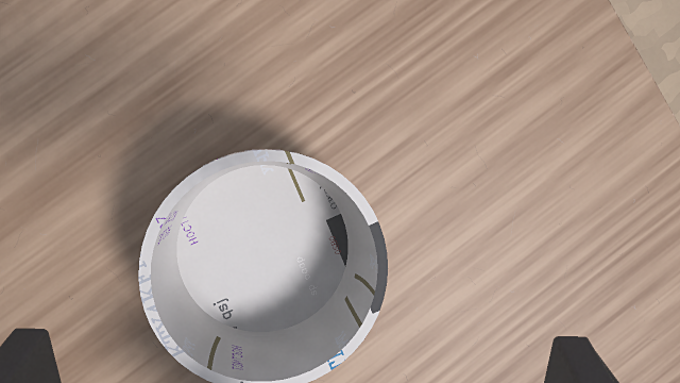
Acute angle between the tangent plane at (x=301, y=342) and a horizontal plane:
82 deg
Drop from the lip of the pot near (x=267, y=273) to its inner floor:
50 millimetres
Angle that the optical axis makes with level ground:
79 deg
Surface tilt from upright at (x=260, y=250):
90 deg
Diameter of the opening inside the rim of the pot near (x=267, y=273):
102 millimetres
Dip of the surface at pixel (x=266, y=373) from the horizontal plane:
89 deg
